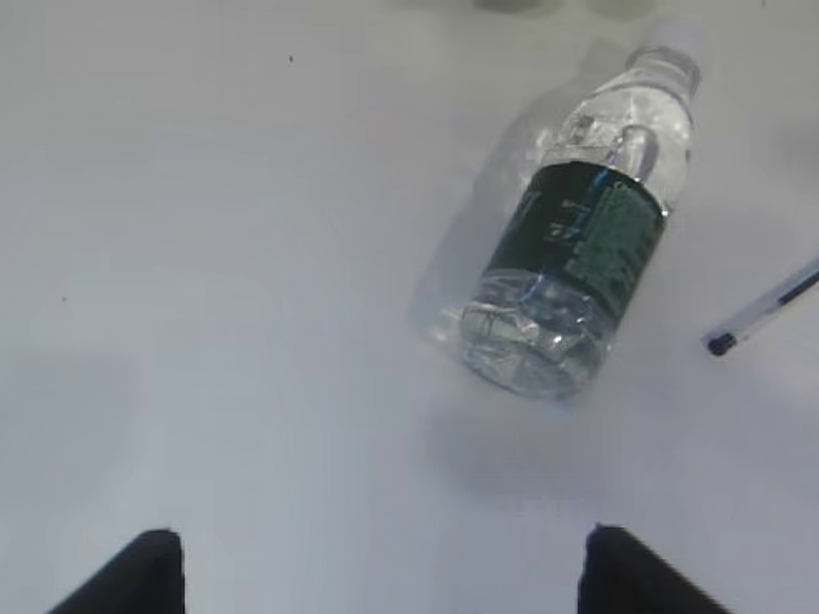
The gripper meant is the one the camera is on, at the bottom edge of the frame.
Distance from the fingertips to the bottle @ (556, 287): 21.3 cm.
